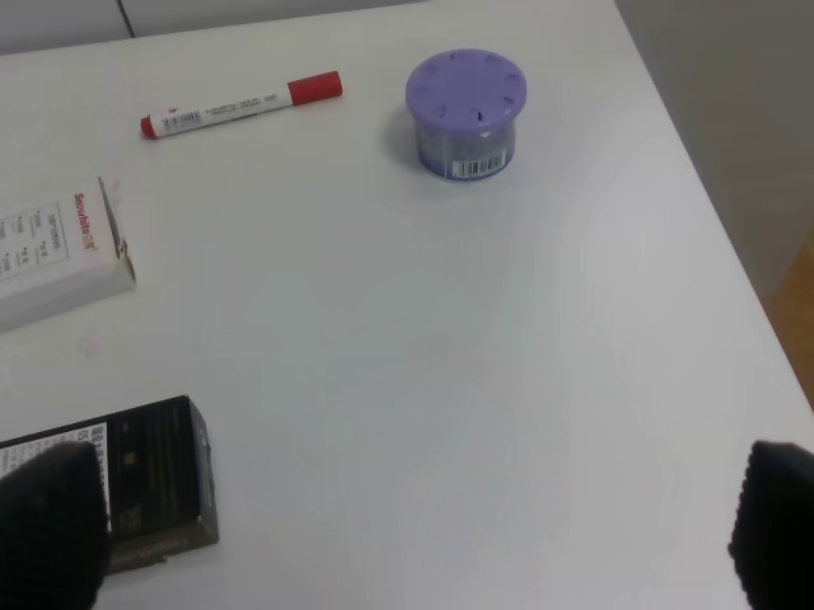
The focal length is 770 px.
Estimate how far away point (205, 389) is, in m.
0.426
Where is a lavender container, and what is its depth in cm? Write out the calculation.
Pixel: (464, 92)
Edge pixels: (466, 50), (466, 181)
Size in the image = 181 - 50 = 131 px
True size ≈ 8.4 cm
Depth = focal length · true size / size in the image = 770 · 8.4 / 131 = 49.4 cm
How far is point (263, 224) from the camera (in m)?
0.498
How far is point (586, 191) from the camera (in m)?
0.502
